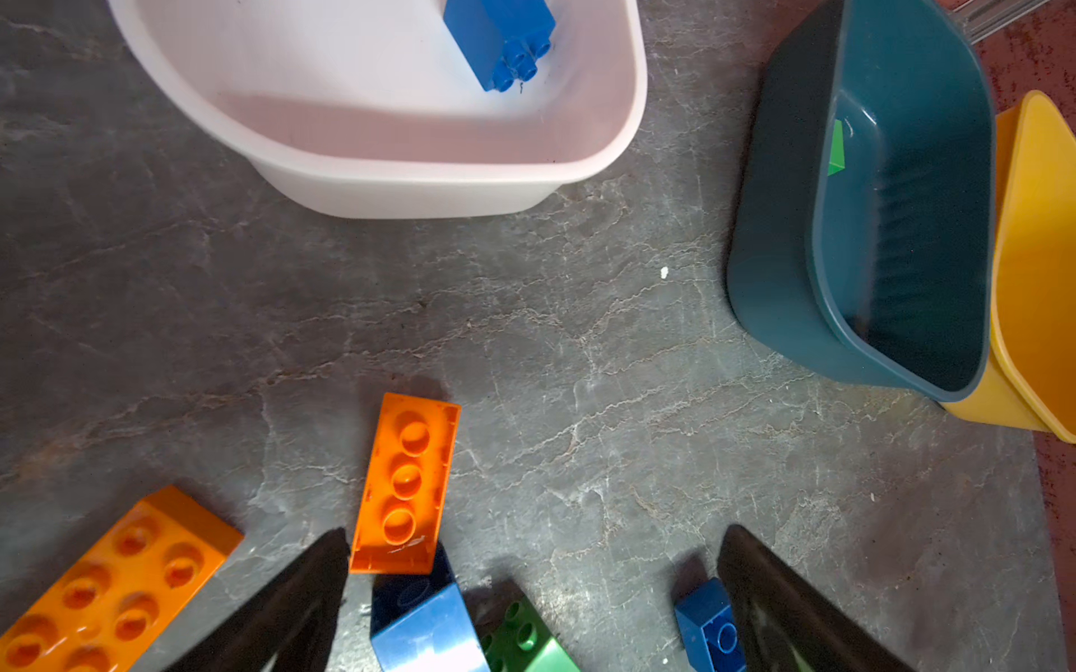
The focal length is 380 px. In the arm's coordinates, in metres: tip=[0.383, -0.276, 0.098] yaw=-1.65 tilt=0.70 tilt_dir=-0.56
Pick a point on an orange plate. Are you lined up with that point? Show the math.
Orange plate: pixel (401, 509)
Going straight down, the gripper lands at: (460, 479)
Error right in the picture ≈ -0.027 m
Error up in the picture ≈ -0.007 m
Picture right, in the arm's axes = (cos(yaw), sin(yaw)) = (cos(-1.65), sin(-1.65)) = (-0.079, -0.997)
Picture up, in the arm's axes = (-sin(yaw), cos(yaw)) = (0.997, -0.079)
Move = error right * picture right + error up * picture up = -0.027 * (-0.079, -0.997) + (-0.007) * (0.997, -0.079) = (-0.005, 0.027) m
Target = tip + move = (0.383, -0.276) + (-0.005, 0.027) = (0.378, -0.249) m
Length of the move = sqrt((-0.005)^2 + 0.027^2) = 0.027 m
Lined up (within 0.02 m)? 0.027 >= 0.02, so no
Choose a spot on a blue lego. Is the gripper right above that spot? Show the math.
Blue lego: pixel (502, 31)
Going straight down, the gripper lands at: (460, 479)
Error right in the picture ≈ 0.006 m
Error up in the picture ≈ 0.182 m
Picture right, in the arm's axes = (cos(yaw), sin(yaw)) = (cos(-1.65), sin(-1.65)) = (-0.079, -0.997)
Picture up, in the arm's axes = (-sin(yaw), cos(yaw)) = (0.997, -0.079)
Move = error right * picture right + error up * picture up = 0.006 * (-0.079, -0.997) + 0.182 * (0.997, -0.079) = (0.181, -0.020) m
Target = tip + move = (0.383, -0.276) + (0.181, -0.020) = (0.564, -0.296) m
Length of the move = sqrt(0.181^2 + (-0.020)^2) = 0.182 m
Lined up (within 0.02 m)? 0.182 >= 0.02, so no
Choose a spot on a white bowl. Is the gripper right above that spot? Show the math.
White bowl: pixel (338, 89)
Going straight down, the gripper lands at: (460, 479)
Error right in the picture ≈ -0.060 m
Error up in the picture ≈ 0.162 m
Picture right, in the arm's axes = (cos(yaw), sin(yaw)) = (cos(-1.65), sin(-1.65)) = (-0.079, -0.997)
Picture up, in the arm's axes = (-sin(yaw), cos(yaw)) = (0.997, -0.079)
Move = error right * picture right + error up * picture up = -0.060 * (-0.079, -0.997) + 0.162 * (0.997, -0.079) = (0.166, 0.047) m
Target = tip + move = (0.383, -0.276) + (0.166, 0.047) = (0.549, -0.229) m
Length of the move = sqrt(0.166^2 + 0.047^2) = 0.173 m
Lined up (within 0.02 m)? 0.173 >= 0.02, so no
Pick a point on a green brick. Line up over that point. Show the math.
Green brick: pixel (521, 647)
Going straight down, the gripper lands at: (460, 479)
Error right in the picture ≈ 0.021 m
Error up in the picture ≈ -0.059 m
Picture right, in the arm's axes = (cos(yaw), sin(yaw)) = (cos(-1.65), sin(-1.65)) = (-0.079, -0.997)
Picture up, in the arm's axes = (-sin(yaw), cos(yaw)) = (0.997, -0.079)
Move = error right * picture right + error up * picture up = 0.021 * (-0.079, -0.997) + (-0.059) * (0.997, -0.079) = (-0.060, -0.016) m
Target = tip + move = (0.383, -0.276) + (-0.060, -0.016) = (0.323, -0.292) m
Length of the move = sqrt((-0.060)^2 + (-0.016)^2) = 0.062 m
Lined up to begin with (within 0.02 m)? 0.062 >= 0.02, so no
